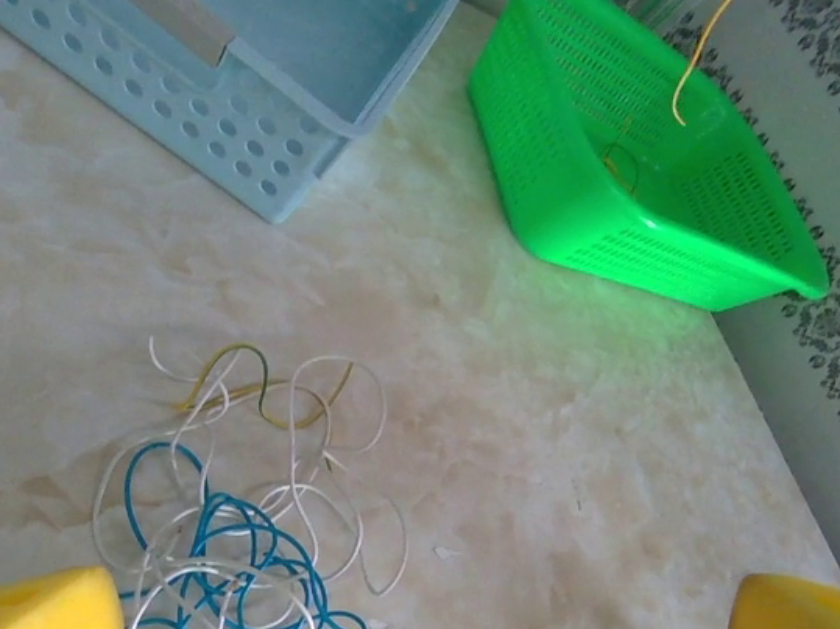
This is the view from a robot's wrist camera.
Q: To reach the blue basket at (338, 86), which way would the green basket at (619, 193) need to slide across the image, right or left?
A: Left.
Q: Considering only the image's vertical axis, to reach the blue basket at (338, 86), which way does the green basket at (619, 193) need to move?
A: Up.
